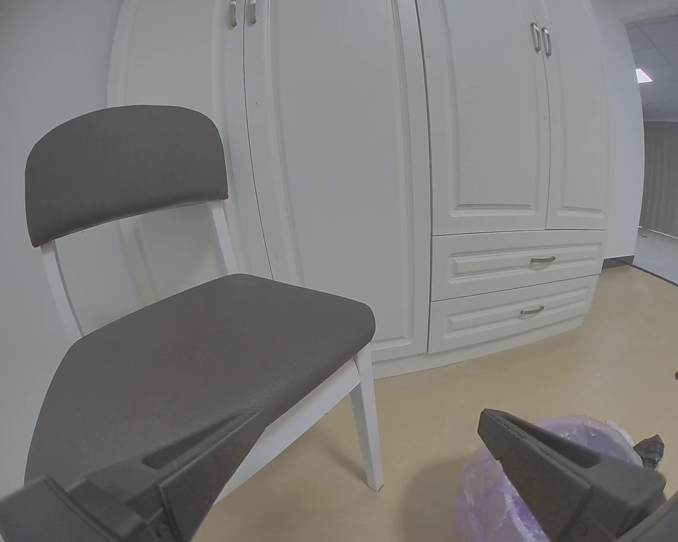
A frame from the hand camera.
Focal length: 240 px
> Can you tell me which is farther away, the surface at (247, 385) or the surface at (557, 323)?
surface at (557, 323)
> What's the camera's distance to the surface at (480, 206) (inches)?
21.4
> Depth to the surface at (305, 259), please. Give it in inches.
22.3
> Based on this photo, what's the distance between the surface at (247, 385) and the surface at (557, 323) (inches)?
42.3
> What's the camera depth reading for the surface at (279, 302) (inches)?
11.9
> What's the camera depth reading for the surface at (245, 103) (inches)?
17.9
> Give the 3D distance separating the surface at (305, 259) and the surface at (245, 103). Give it in inches.
14.9
